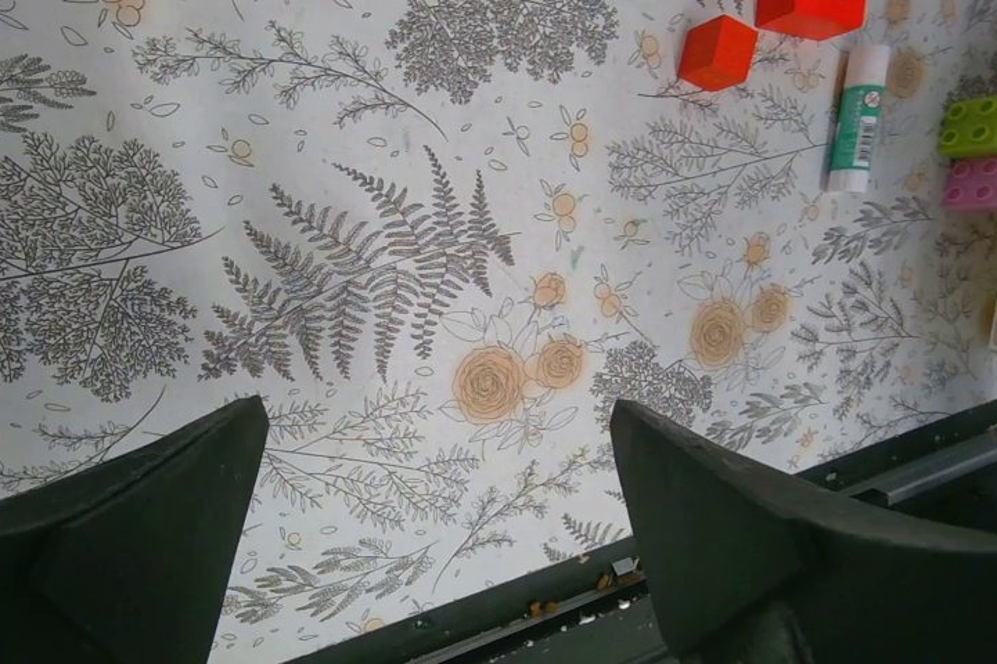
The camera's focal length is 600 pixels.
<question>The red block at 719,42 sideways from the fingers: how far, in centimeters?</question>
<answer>14 cm right</answer>
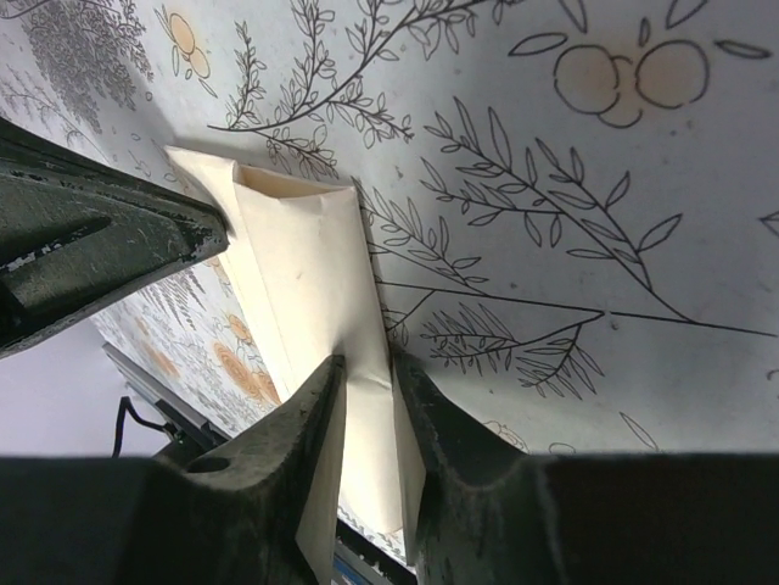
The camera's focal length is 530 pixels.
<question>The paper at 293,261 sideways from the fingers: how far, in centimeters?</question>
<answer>2 cm left</answer>
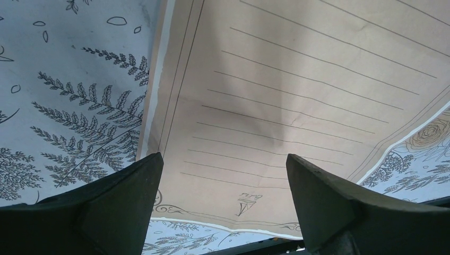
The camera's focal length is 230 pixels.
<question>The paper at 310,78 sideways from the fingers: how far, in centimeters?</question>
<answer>5 cm right</answer>
